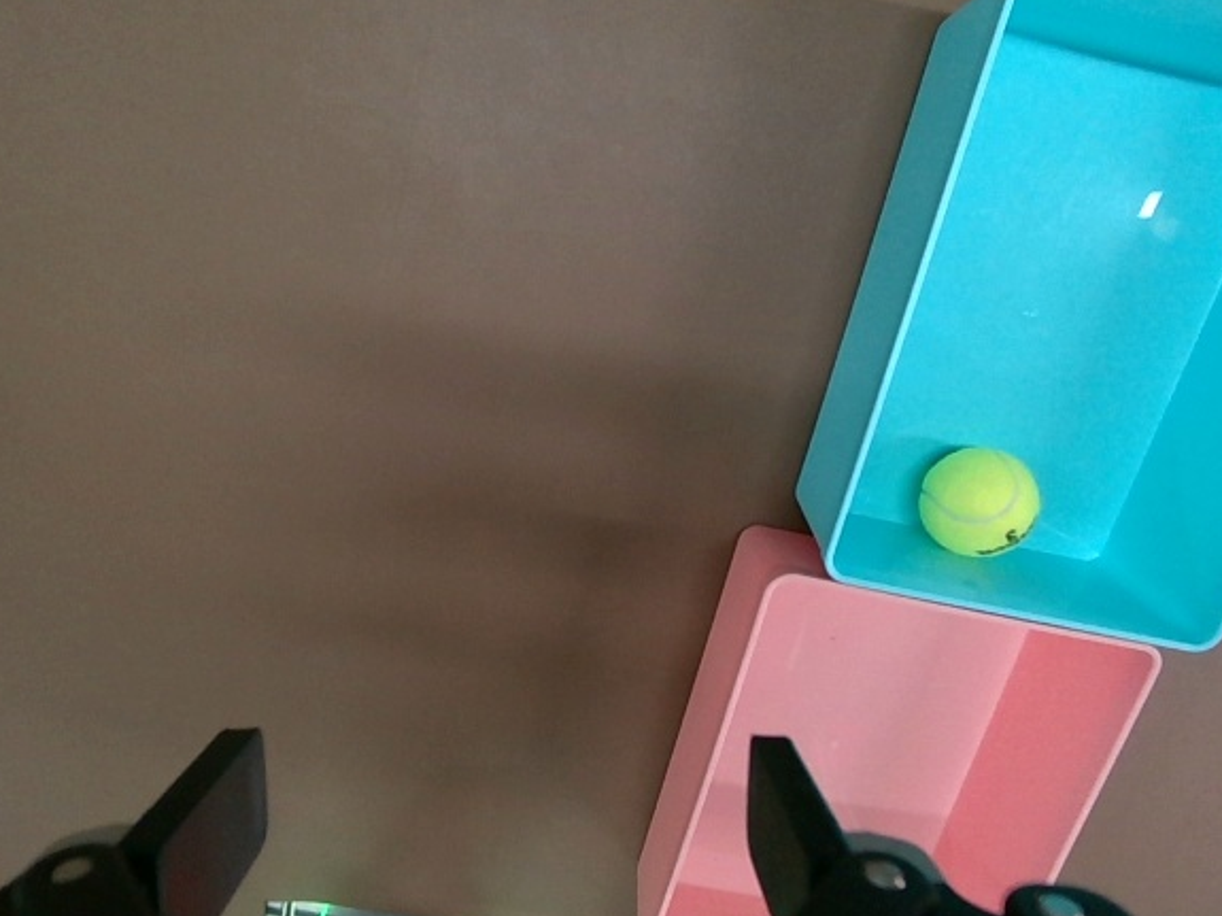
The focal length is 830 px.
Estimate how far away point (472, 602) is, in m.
0.56
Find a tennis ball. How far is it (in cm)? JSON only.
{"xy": [980, 496], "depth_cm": 49.3}
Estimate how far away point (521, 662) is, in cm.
57.8
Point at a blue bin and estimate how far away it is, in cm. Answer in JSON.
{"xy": [1046, 313], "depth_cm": 51.2}
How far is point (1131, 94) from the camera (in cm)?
47.5
